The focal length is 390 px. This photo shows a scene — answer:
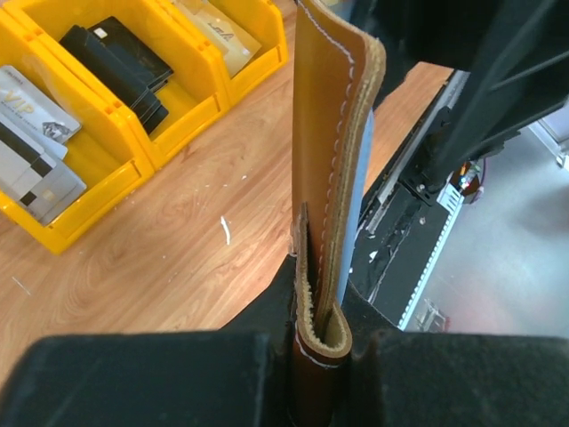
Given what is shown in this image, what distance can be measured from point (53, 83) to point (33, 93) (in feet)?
0.130

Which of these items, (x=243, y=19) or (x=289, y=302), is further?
(x=243, y=19)

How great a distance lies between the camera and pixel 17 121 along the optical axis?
0.373 meters

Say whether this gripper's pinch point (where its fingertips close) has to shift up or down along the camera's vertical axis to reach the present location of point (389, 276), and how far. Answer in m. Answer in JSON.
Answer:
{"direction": "down", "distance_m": 0.066}

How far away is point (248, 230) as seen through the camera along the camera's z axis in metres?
0.460

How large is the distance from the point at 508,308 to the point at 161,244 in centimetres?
52.9

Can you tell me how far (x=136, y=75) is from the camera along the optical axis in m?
0.436

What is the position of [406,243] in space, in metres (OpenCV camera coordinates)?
(0.177, 0.043, 0.541)

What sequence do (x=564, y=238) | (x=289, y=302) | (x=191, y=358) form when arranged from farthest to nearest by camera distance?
(x=564, y=238), (x=289, y=302), (x=191, y=358)

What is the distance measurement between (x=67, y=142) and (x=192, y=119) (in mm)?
125

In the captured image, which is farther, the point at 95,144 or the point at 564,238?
the point at 564,238

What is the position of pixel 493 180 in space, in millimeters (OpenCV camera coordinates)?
(378, -60, 660)

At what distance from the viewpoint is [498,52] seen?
0.386ft

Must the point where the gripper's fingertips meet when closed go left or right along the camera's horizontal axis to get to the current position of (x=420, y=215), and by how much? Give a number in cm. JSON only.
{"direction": "right", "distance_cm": 19.4}

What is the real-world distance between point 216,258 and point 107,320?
0.121 m

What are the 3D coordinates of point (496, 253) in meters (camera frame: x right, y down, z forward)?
(0.354, 0.066, 0.608)

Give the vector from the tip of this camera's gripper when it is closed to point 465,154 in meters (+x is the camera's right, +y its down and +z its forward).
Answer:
(0.052, -0.042, -0.014)

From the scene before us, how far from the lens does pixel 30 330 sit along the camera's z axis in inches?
14.09

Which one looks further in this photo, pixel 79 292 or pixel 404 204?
pixel 404 204

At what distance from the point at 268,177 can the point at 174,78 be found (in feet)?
0.525

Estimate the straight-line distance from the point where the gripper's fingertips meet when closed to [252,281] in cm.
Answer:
30.5

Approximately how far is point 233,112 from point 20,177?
0.779 feet

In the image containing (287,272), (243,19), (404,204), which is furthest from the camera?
(404,204)

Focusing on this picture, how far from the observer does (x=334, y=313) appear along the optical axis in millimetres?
83

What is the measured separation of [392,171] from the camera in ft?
1.880

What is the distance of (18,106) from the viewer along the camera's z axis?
38.7 centimetres

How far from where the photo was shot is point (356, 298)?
0.326 ft
